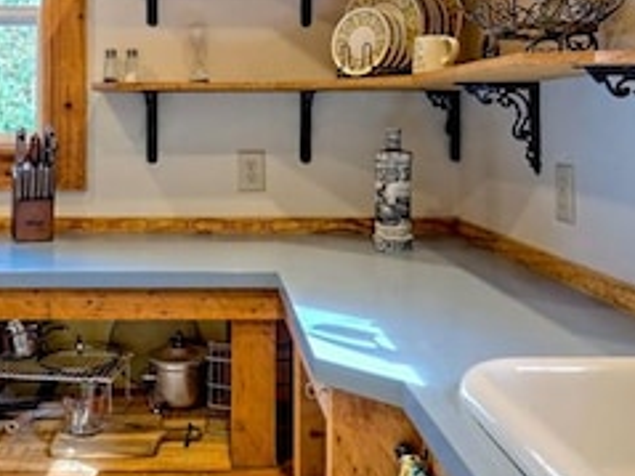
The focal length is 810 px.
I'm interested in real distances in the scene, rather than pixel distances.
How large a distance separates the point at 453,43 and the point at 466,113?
55 cm

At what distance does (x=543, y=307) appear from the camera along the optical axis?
1580 mm

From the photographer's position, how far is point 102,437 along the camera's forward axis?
203 cm

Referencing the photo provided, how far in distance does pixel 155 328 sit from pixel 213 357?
30cm

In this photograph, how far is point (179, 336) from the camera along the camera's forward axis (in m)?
2.36

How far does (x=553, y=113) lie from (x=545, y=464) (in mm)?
1183

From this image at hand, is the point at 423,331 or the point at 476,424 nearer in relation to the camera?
the point at 476,424

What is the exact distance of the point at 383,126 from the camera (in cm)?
246

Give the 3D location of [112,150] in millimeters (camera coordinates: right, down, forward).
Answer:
(-620, -267, 2385)

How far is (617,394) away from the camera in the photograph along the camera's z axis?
1.14 m

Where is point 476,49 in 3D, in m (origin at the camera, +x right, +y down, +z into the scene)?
(0.43, -0.53, 2.25)

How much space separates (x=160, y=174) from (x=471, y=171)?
914 millimetres

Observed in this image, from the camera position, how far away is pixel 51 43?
231 cm

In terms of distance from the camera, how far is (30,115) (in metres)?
2.43

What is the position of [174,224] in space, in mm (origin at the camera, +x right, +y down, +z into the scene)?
(-437, -46, 2430)

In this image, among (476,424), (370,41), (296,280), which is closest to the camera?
(476,424)

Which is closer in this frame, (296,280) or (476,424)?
(476,424)

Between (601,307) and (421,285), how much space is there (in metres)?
0.35

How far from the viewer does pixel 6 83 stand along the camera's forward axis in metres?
2.41

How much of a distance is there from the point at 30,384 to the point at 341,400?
126 cm

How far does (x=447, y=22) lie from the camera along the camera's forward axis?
2.24 m

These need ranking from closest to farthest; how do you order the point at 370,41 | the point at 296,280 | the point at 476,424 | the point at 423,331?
the point at 476,424 → the point at 423,331 → the point at 296,280 → the point at 370,41
